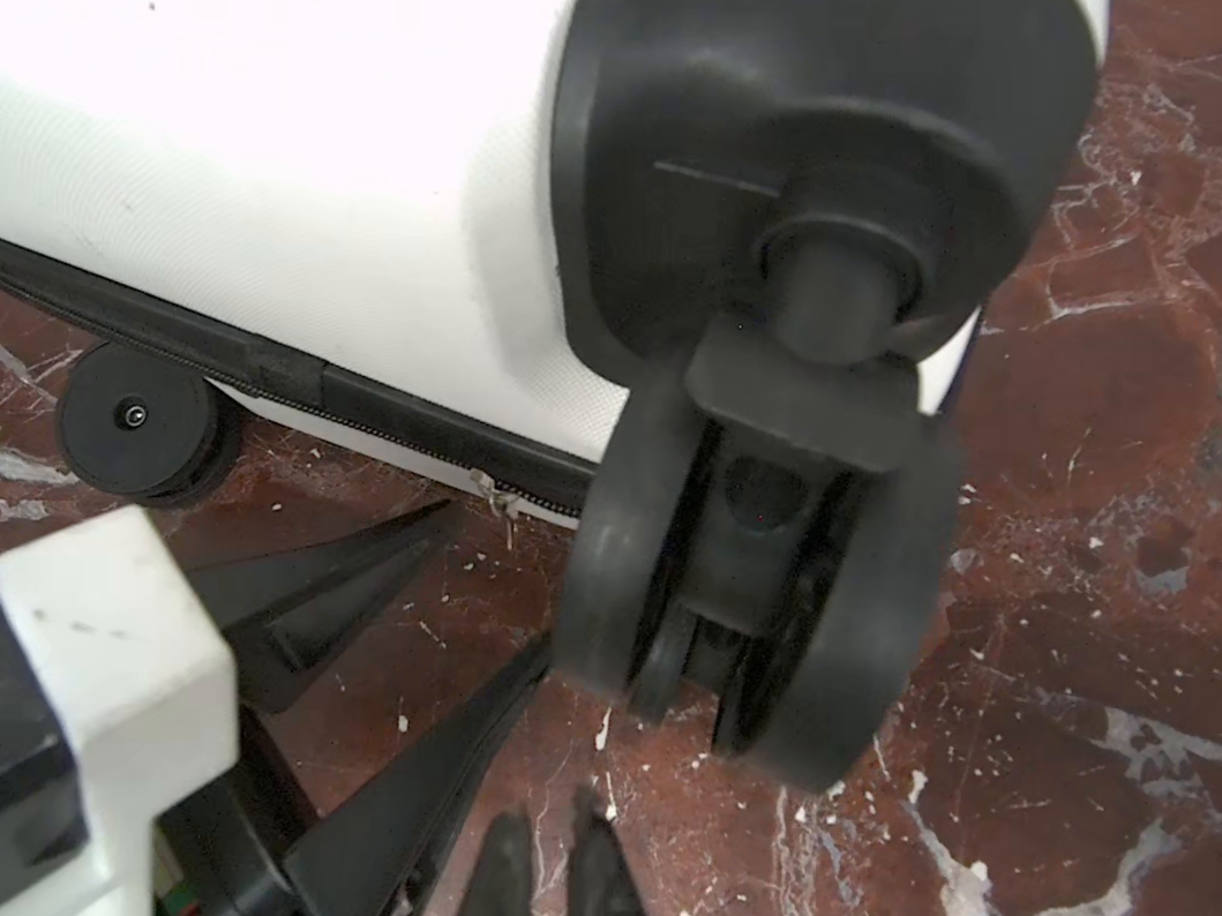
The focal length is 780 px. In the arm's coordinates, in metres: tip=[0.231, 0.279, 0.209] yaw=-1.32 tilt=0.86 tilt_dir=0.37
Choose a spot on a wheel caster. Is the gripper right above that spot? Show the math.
Wheel caster: pixel (149, 426)
Where the gripper would land: (606, 778)
Gap right in the picture: about -0.167 m
Gap up in the picture: about 0.117 m
Picture right, in the arm's axes = (cos(yaw), sin(yaw)) = (cos(-1.32), sin(-1.32)) = (0.248, -0.969)
Picture up, in the arm's axes = (-sin(yaw), cos(yaw)) = (0.969, 0.248)
Move = gap right * picture right + gap up * picture up = -0.167 * (0.248, -0.969) + 0.117 * (0.969, 0.248) = (0.072, 0.191) m
Goal = tip + move = (0.231, 0.279) + (0.072, 0.191) = (0.303, 0.470) m
Distance to move = sqrt(0.072^2 + 0.191^2) = 0.204 m
Lined up (within 0.02 m)? 0.204 >= 0.02, so no
